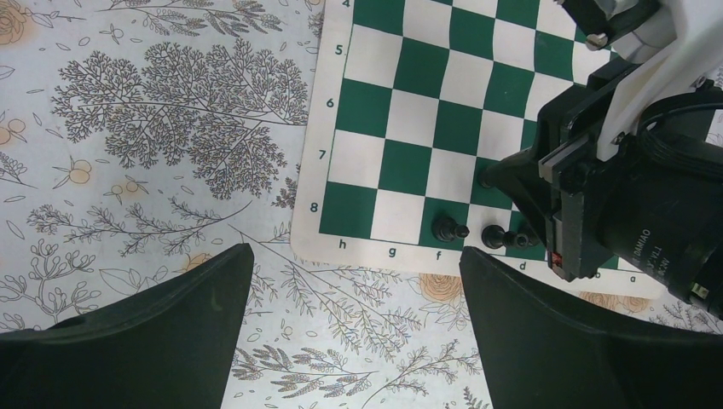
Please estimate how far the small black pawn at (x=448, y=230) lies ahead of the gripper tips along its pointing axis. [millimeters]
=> 78 millimeters
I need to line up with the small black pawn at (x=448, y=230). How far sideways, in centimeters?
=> Right by 6 centimeters
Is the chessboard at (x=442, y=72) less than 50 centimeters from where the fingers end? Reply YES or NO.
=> YES
